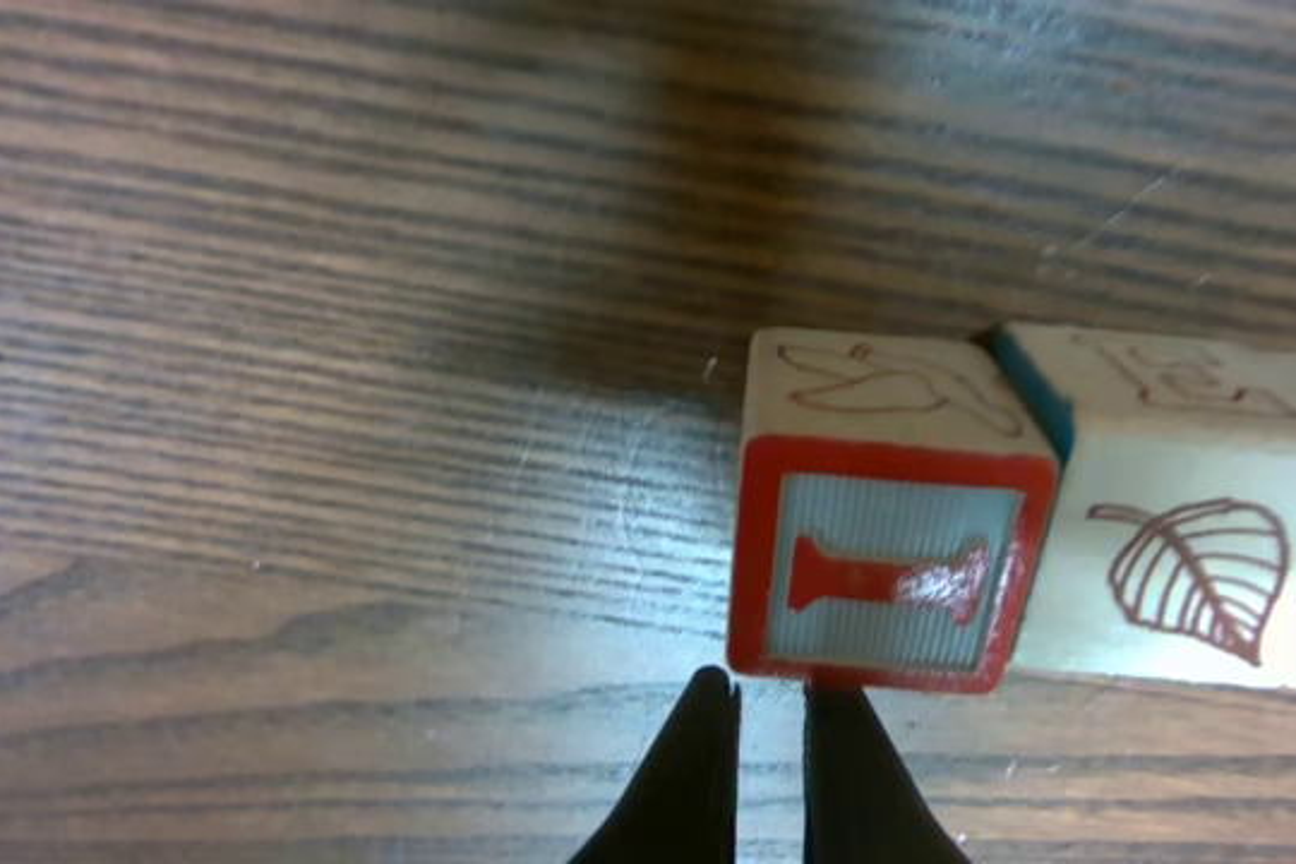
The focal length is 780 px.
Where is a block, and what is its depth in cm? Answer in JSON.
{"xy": [898, 459], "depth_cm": 7.2}
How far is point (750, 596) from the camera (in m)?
0.078
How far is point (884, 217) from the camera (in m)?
0.091
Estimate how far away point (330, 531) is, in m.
0.113
